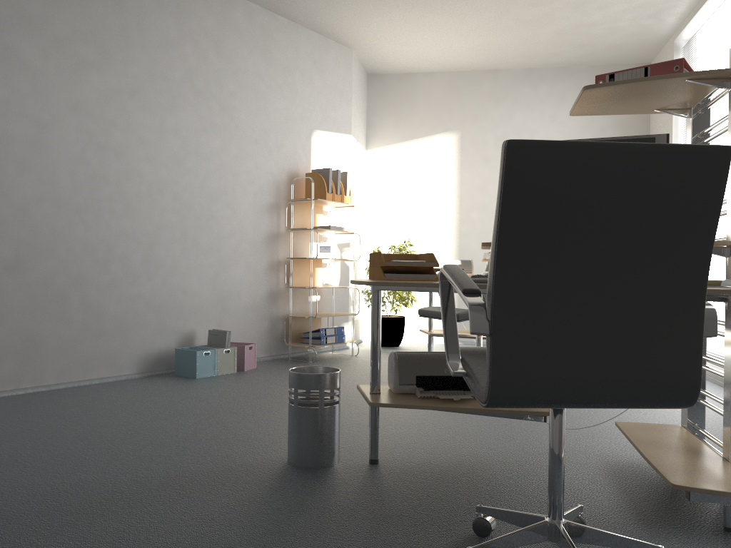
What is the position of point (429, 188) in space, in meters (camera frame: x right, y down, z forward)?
(0.71, -0.94, 6.99)

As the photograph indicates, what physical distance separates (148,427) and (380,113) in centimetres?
493

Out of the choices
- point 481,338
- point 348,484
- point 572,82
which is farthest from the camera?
point 572,82

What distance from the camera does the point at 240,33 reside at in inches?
203

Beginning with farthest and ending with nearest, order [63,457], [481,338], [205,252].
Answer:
[205,252]
[481,338]
[63,457]

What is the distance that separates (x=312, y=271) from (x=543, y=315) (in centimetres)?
403

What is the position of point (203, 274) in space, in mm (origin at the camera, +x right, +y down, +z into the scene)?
(-1253, 3, 4905)

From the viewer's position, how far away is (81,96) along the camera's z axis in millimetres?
4107

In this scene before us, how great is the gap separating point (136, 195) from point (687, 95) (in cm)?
348

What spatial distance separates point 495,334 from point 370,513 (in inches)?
35.7

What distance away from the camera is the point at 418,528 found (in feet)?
6.20

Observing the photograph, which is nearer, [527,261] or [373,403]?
[527,261]

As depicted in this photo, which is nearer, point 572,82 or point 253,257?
point 253,257

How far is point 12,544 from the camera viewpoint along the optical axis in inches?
68.3

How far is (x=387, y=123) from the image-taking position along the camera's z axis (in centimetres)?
708

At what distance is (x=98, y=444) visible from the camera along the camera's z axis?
274 cm

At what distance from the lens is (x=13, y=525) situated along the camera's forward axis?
6.11 feet

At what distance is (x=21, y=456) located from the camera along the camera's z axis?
8.36ft

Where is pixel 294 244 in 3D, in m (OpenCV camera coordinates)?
(-0.64, -0.27, 5.70)

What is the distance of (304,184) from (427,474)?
3832 mm

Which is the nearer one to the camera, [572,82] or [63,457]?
[63,457]

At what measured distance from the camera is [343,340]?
5646 mm

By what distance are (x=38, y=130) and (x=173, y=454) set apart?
241 cm
